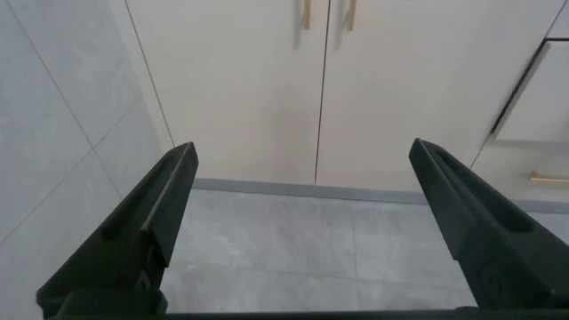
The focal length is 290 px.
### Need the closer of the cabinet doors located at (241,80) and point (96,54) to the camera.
The nearer one is point (96,54).

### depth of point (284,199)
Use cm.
Depth: 98.2 cm.

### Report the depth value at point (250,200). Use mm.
980 mm from the camera.

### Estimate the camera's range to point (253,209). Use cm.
Approximately 95.9 cm.

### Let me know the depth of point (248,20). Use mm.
Roughly 575 mm.

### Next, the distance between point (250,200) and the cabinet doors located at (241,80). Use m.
Close to 0.442 m.

